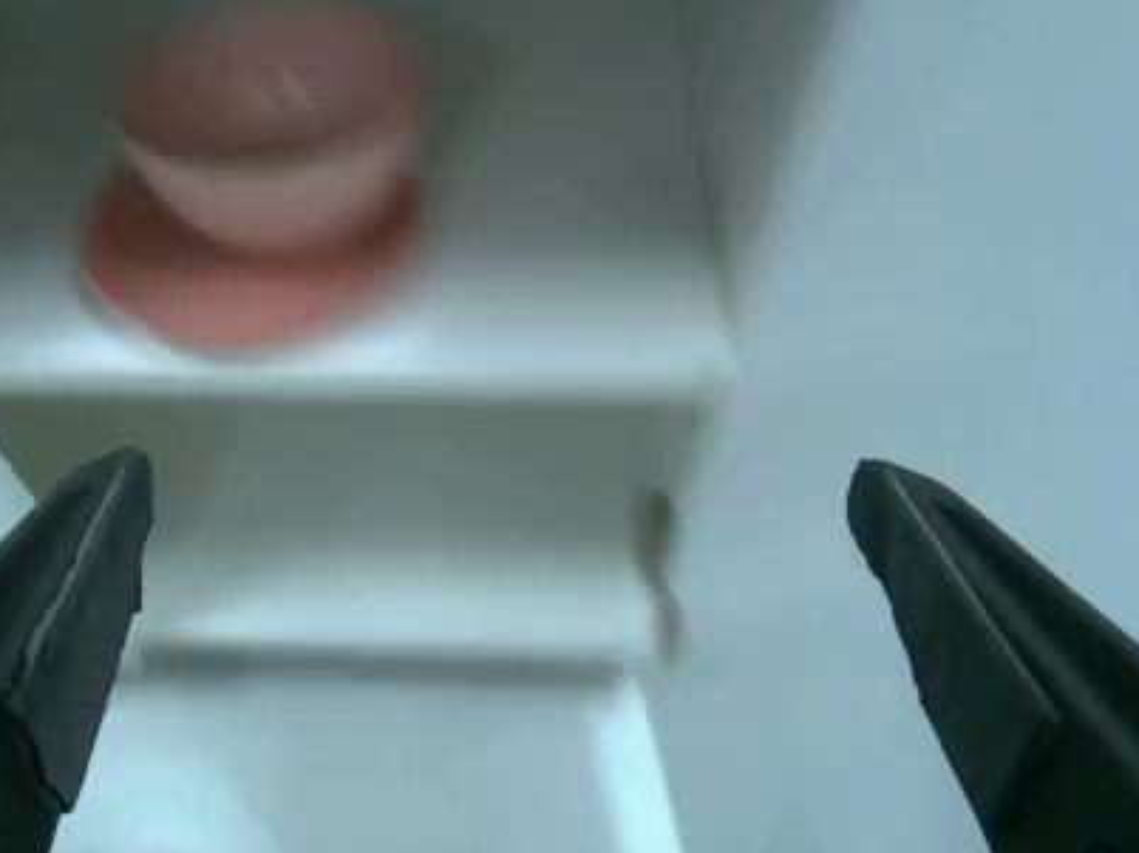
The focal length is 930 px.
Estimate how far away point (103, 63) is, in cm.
57.6
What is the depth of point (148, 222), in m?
0.466
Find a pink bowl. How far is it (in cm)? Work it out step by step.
Position in the image: (267, 114)
Edges: (123, 130), (420, 130)
Size in pixels = 420 - 123 = 297 px
Physical size ≈ 14.2 cm
Distance = focal length · physical size / size in pixels = 930 · 14.2 / 297 = 44.5 cm
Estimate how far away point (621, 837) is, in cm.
70.9
